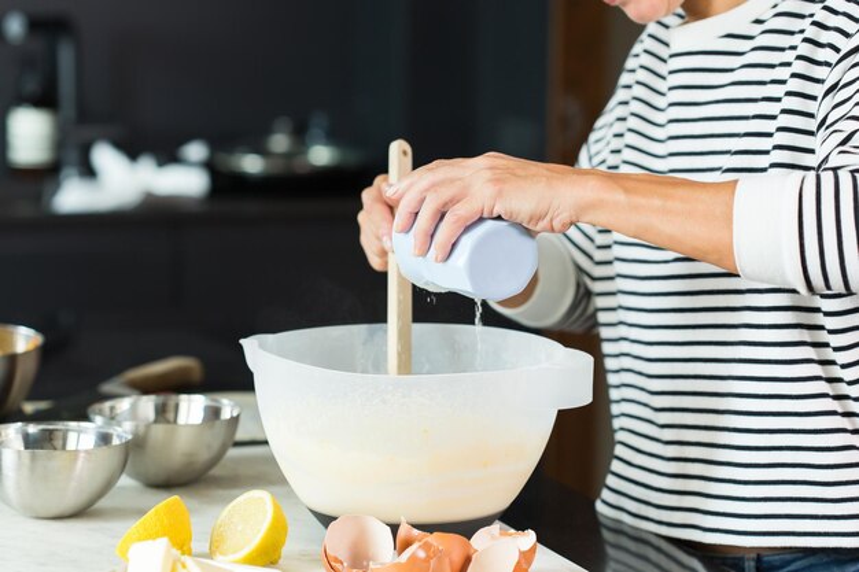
Operator: How far are the lemon slice near (250, 531) and the white plastic mixing bowl near (412, 417) from each other (feet)? Return JSON.
Robot: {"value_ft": 0.5}
Operator: How far are the wooden spoon near (399, 281) and the shirt cuff near (769, 229) from each other (feet)? Return JSON.
Robot: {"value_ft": 1.1}
Operator: How far are point (718, 81) and the metal mixing bowl near (172, 434) from each other (feet)? Return JSON.
Robot: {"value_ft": 2.0}
Operator: How far are point (715, 347) and point (701, 375) from each other (feet)? Return JSON.
Robot: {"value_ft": 0.1}
